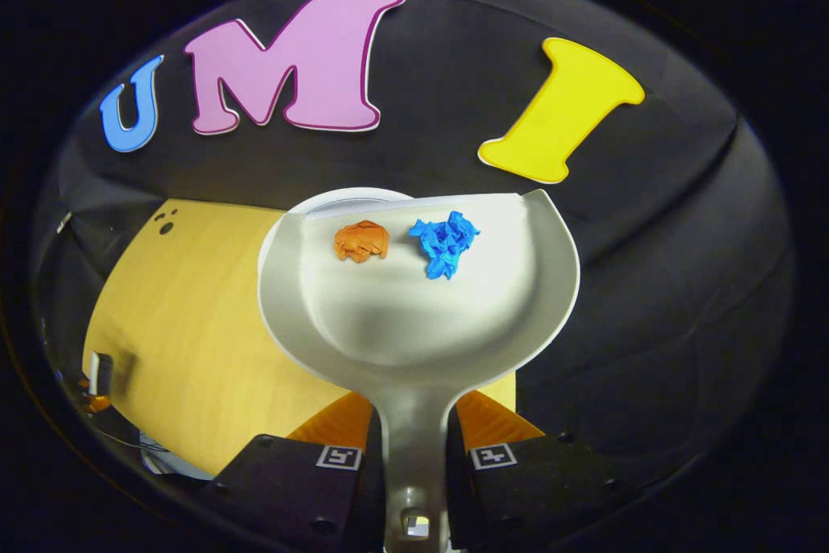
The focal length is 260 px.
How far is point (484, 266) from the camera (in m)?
0.154
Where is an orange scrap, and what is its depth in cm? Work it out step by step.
Pixel: (363, 239)
Opposite edges: (334, 247), (389, 236)
Span in pixels = sqrt((389 - 334)**2 + (247 - 236)**2) = 56 px
True span ~ 3.8 cm
Distance from the camera = focal length * true span / span in pixels = 260 * 3.8 / 56 = 17.6 cm
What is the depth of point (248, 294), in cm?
27.1
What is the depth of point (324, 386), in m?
0.228
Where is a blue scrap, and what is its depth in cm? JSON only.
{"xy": [448, 235], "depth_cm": 15.9}
